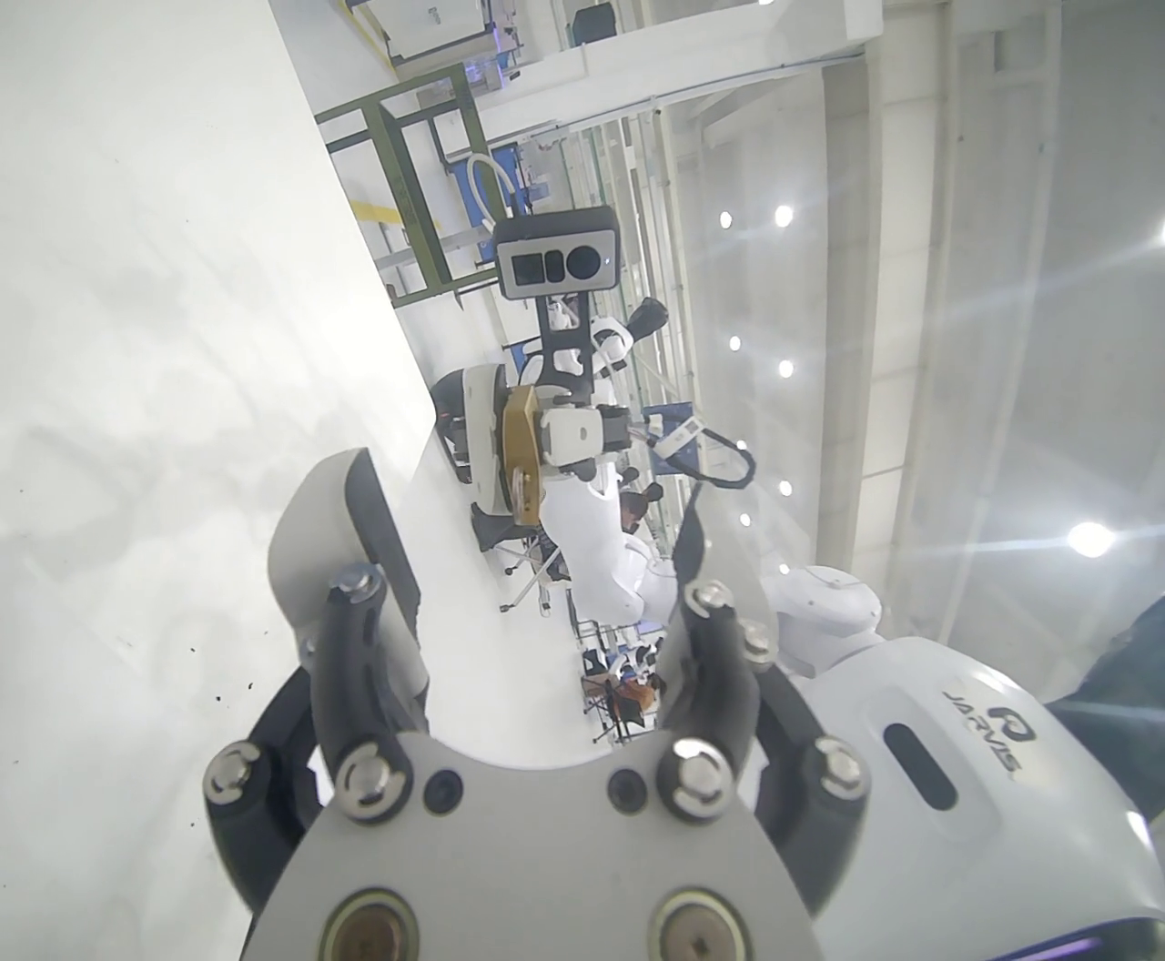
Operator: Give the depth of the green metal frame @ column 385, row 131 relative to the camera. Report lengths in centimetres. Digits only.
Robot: 139.4
